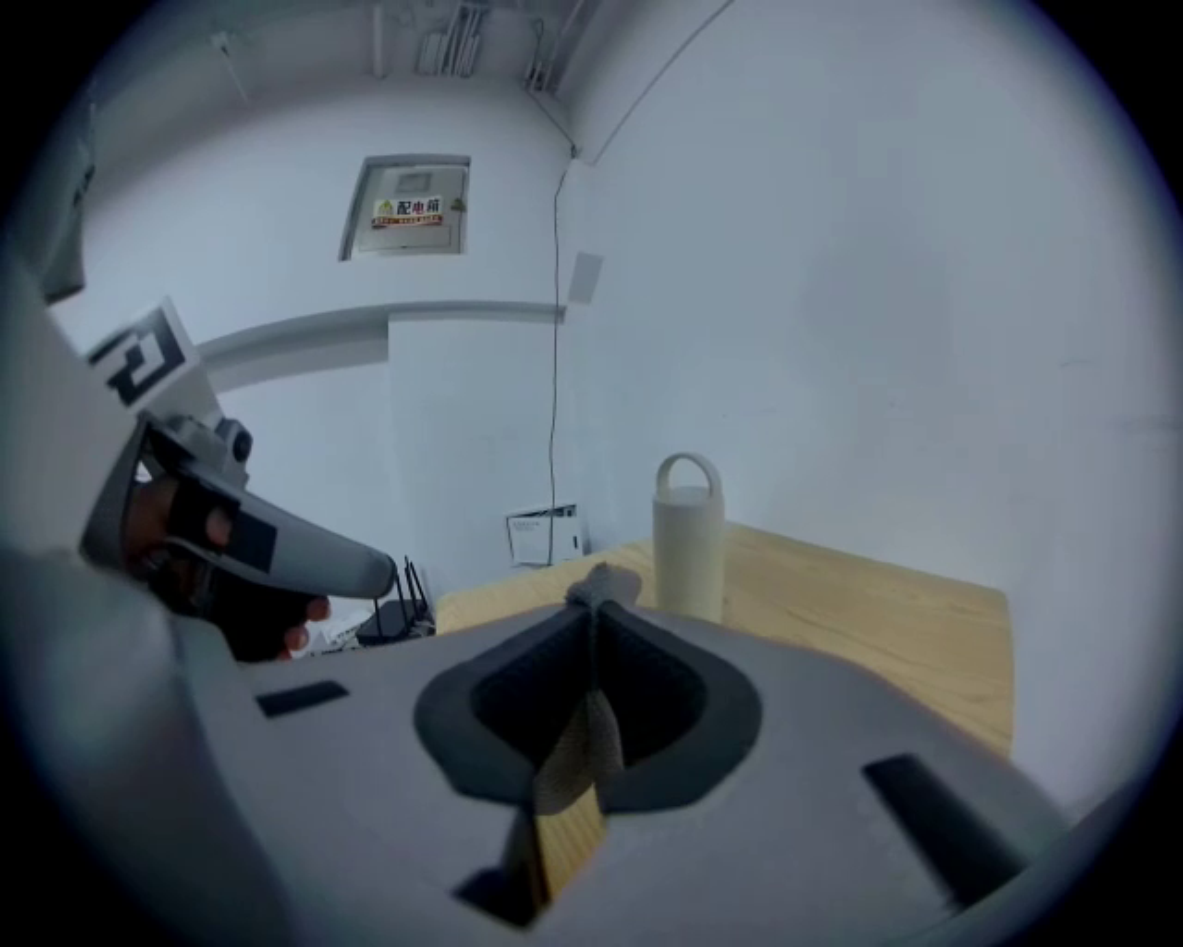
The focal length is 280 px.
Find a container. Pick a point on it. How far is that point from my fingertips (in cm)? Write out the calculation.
Where the fingertips would meet: pixel (577, 598), depth ≈ 10.7 cm
Container: pixel (688, 541), depth ≈ 20.3 cm
Ahead = object depth - fingertip depth = 20.3 - 10.7 = 9.6 cm
Right of the fingertips ≈ 7.9 cm
Down from the fingertips ≈ 0.3 cm
Straight-line distance = √(ahead² + right² + down²) = √(9.6² + 7.9² + 0.3²) = 12.4 cm
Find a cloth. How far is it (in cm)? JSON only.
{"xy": [601, 587], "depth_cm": 11.1}
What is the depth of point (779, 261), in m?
0.393
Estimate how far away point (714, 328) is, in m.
0.564
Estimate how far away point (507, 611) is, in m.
0.357
